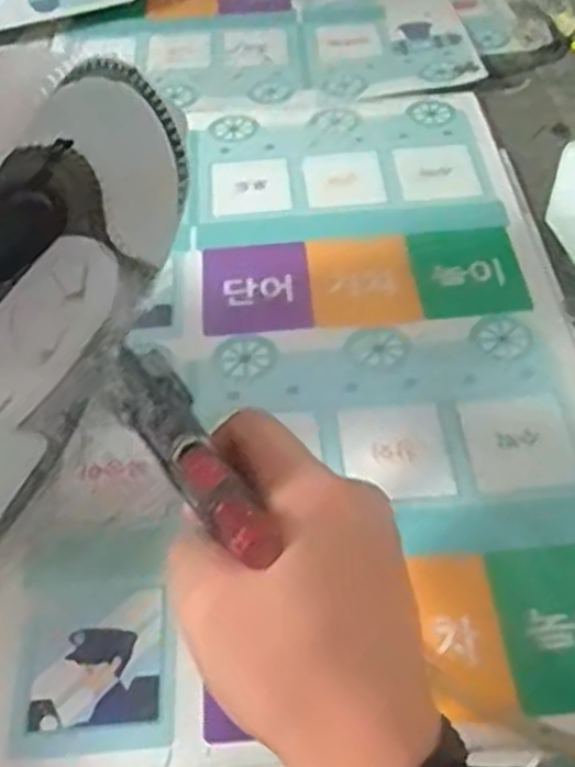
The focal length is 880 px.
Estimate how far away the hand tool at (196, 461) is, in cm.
29.8
